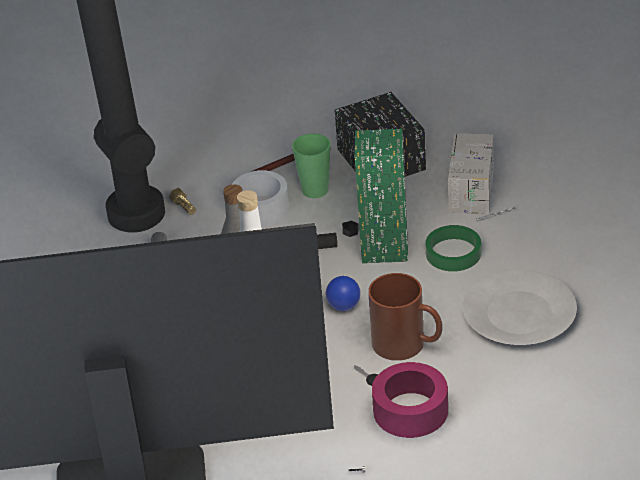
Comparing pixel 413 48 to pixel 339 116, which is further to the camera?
pixel 413 48

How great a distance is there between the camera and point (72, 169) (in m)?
3.273

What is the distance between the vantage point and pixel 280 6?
3.657m

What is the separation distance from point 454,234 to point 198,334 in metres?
0.719

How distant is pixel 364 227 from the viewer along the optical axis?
2.963 metres

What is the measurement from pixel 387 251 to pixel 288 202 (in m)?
0.232

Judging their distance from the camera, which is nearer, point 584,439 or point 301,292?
point 301,292

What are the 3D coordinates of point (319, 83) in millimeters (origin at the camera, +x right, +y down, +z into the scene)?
(-1, -298, 3433)

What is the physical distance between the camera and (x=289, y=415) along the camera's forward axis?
256.8cm

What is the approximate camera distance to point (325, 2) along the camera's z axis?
3657 mm

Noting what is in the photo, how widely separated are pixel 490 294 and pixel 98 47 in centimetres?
74.7

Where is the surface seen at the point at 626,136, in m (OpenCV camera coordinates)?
(0.551, -0.186, 3.237)

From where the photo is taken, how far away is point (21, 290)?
2.372 metres

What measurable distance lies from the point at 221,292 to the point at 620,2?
1483 mm

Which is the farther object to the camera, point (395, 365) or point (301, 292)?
point (395, 365)

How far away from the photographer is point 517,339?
2825 mm

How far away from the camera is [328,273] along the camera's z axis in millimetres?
2999
